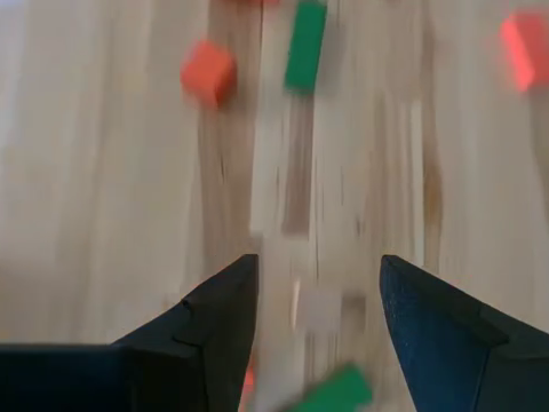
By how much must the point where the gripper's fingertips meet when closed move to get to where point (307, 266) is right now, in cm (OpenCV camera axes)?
(0.9, 2.4, 16.1)

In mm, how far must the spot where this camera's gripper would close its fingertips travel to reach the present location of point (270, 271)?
162

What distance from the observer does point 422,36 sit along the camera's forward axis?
306 mm

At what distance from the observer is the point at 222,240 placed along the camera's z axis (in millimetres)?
268

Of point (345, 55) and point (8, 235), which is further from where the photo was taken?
point (345, 55)

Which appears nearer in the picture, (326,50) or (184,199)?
(184,199)

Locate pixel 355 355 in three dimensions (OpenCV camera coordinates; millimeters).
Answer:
(58, 107, 261)

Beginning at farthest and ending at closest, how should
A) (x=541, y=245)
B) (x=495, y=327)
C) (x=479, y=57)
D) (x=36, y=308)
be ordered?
(x=479, y=57) > (x=541, y=245) > (x=36, y=308) > (x=495, y=327)

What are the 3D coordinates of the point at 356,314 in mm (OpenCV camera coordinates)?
(60, 79, 266)

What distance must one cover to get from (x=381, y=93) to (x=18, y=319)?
0.309m

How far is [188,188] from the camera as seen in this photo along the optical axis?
0.273 m

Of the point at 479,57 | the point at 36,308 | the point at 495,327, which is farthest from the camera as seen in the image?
the point at 479,57

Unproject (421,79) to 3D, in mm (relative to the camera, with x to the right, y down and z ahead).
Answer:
(121, -104, 300)

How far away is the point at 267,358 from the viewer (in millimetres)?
257

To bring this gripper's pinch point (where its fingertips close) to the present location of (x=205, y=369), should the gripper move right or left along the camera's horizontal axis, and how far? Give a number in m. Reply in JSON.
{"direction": "left", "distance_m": 0.026}

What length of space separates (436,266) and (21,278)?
295mm

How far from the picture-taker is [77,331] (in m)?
0.253

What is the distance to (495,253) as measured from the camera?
0.280 metres

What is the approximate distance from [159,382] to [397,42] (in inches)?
12.85

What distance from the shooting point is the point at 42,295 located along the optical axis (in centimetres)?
25.5

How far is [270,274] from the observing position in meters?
0.267

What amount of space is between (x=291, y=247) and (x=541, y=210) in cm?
20.7

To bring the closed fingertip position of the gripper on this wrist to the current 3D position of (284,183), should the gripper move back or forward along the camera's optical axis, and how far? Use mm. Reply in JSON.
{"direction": "forward", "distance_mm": 170}

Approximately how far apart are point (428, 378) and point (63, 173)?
0.272 m

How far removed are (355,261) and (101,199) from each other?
0.618 feet

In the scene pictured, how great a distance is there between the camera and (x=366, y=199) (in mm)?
280
